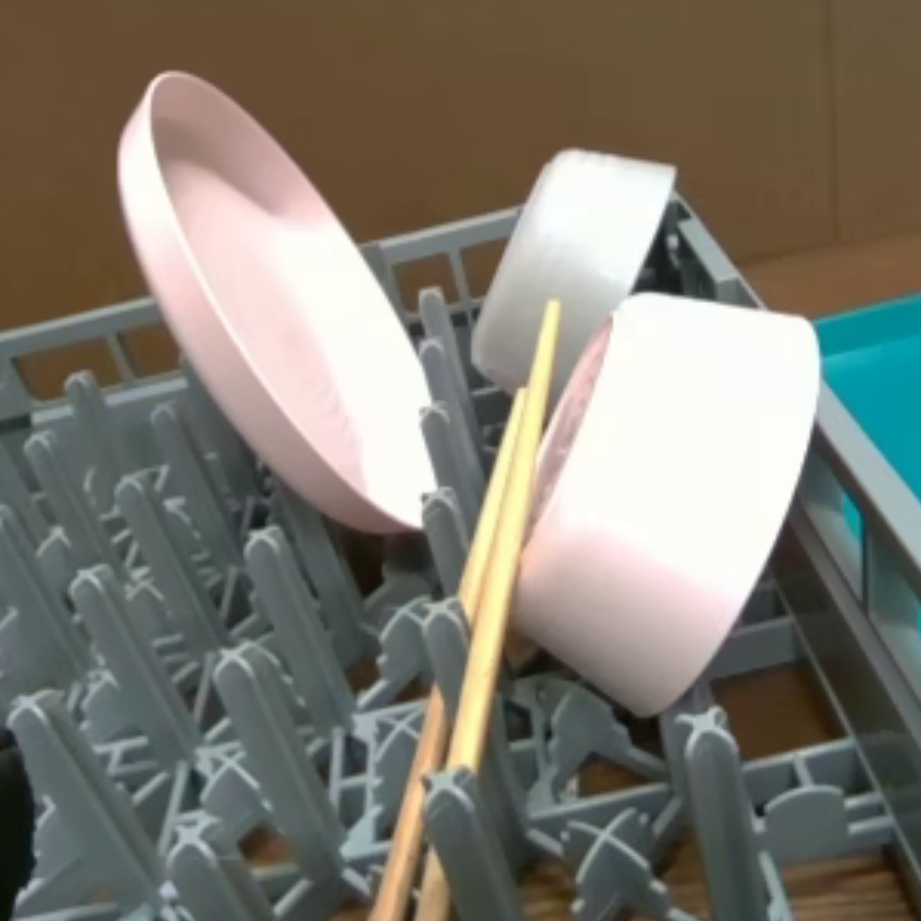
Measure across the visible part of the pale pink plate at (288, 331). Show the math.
Actual span ~ 16.3 cm
Edge pixels: (144, 96), (411, 529)
Span in pixels = sqrt((411 - 144)**2 + (529 - 96)**2) = 509 px
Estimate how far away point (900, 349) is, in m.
0.474
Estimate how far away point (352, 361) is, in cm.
40.8
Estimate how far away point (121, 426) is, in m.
0.478
